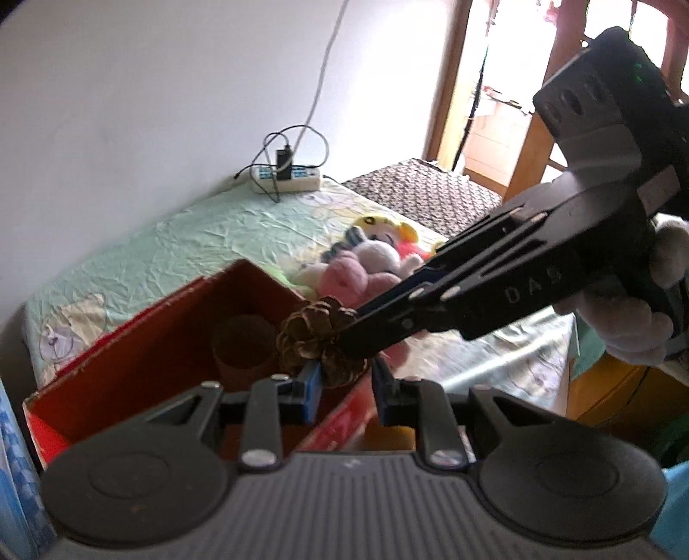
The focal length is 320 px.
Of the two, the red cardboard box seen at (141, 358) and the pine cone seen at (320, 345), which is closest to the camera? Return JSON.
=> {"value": "pine cone"}
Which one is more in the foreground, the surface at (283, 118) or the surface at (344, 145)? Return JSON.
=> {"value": "surface at (283, 118)"}
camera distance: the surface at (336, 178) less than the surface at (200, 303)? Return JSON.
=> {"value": false}
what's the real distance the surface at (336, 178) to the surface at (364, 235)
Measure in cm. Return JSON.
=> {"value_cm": 61.4}
